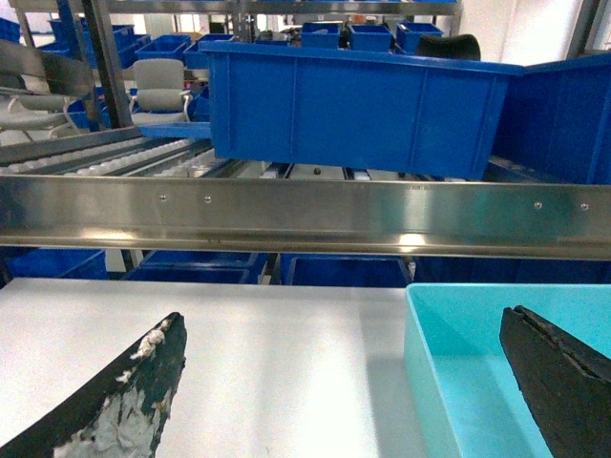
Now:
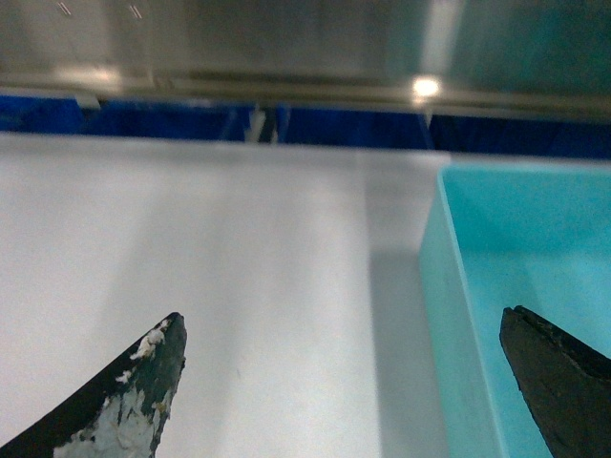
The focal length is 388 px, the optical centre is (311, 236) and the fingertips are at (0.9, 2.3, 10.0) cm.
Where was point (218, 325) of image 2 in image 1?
[247, 413]
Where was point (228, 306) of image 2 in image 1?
[255, 399]
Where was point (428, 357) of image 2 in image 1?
[418, 433]
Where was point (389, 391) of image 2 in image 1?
out of view
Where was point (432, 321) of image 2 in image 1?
[418, 401]
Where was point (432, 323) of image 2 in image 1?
[419, 404]
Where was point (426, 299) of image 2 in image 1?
[412, 389]
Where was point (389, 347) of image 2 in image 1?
[386, 427]
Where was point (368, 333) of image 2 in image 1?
[369, 417]
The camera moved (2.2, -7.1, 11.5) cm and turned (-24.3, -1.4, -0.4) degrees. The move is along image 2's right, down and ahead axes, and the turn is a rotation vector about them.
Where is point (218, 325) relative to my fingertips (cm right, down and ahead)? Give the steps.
In image 1: (247, 413)
Lens distortion: small
Corrected for the turn = (247, 413) rotated by (24.3, 1.4, 0.4) degrees = (262, 237)
Disparity in y = 237 − 325 = -88 px
Pixels from centre = 237 − 236 = 1 px
Depth = (focal length × move down − pixels from centre × move ahead) / disparity = (388 × (-7.1) − 1 × 11.5) / (-88) = (-2754.8 − 11.5) / (-88) = -2766.3 / (-88) = 31.4 cm
Right of the camera = (x − centre x) × depth / focal length = (218 − 311) × 31.4 / 388 = -7.5 cm
Down from the camera = (y − centre y) × depth / focal length = (325 − 236) × 31.4 / 388 = 7.2 cm
From the fingertips = (right, down, depth) − fingertips = (-7.5, 7.2, 31.4) − (0.9, 2.3, 10.0) = (-8.4, 4.9, 21.4) cm
Would closing now pinch that exact spot? no
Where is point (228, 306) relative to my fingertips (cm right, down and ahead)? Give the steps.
In image 1: (255, 399)
Lens distortion: small
Corrected for the turn = (255, 399) rotated by (24.3, 1.4, 0.4) degrees = (268, 225)
Disparity in y = 225 − 306 = -81 px
Pixels from centre = 225 − 236 = -11 px
Depth = (focal length × move down − pixels from centre × move ahead) / disparity = (388 × (-7.1) − (-11) × 11.5) / (-81) = (-2754.8 − (-126.5)) / (-81) = -2628.3 / (-81) = 32.4 cm
Right of the camera = (x − centre x) × depth / focal length = (228 − 311) × 32.4 / 388 = -6.9 cm
Down from the camera = (y − centre y) × depth / focal length = (306 − 236) × 32.4 / 388 = 5.8 cm
From the fingertips = (right, down, depth) − fingertips = (-6.9, 5.8, 32.4) − (0.9, 2.3, 10.0) = (-7.8, 3.5, 22.4) cm
Would closing now pinch that exact spot? no
